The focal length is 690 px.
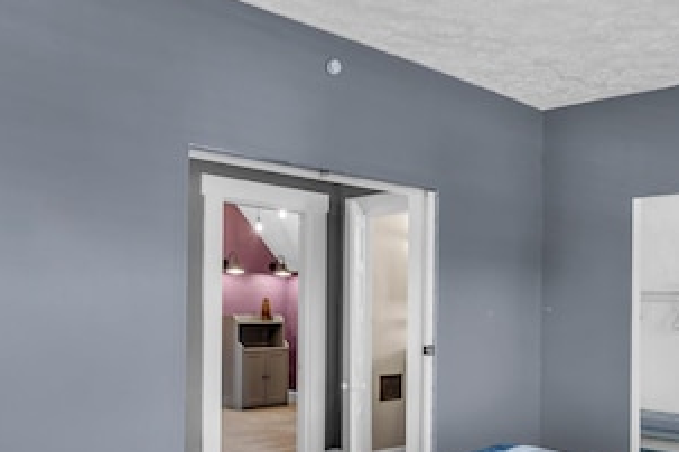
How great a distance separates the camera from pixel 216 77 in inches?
123

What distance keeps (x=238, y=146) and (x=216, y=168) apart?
1841 millimetres

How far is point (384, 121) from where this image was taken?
3785mm

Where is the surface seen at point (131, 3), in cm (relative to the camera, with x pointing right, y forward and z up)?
(-80, 290, 85)

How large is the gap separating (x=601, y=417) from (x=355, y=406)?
1.56 metres

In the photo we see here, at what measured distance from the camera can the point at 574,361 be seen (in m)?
4.31

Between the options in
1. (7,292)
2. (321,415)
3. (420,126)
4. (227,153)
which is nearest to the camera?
(7,292)

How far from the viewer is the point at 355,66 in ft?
12.0

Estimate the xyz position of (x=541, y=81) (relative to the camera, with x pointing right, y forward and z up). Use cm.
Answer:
(119, 413, 83)

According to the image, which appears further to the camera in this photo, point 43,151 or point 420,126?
point 420,126

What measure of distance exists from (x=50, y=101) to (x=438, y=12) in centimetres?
170

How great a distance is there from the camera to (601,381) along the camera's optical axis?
416 cm

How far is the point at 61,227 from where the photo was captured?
2636 mm

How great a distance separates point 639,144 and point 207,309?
305 centimetres

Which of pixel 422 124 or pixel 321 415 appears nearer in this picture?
pixel 422 124

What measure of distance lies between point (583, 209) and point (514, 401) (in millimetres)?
1320

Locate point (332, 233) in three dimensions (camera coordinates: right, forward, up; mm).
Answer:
(-43, 5528, -79)

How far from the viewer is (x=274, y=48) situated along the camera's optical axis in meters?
3.33

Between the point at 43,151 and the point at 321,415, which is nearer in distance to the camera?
the point at 43,151

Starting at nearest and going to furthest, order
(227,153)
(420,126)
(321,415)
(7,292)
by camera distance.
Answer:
(7,292) < (227,153) < (420,126) < (321,415)

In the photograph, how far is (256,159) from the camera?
323 centimetres

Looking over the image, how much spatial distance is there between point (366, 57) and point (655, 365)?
3.27 metres

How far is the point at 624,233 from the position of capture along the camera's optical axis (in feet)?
13.7
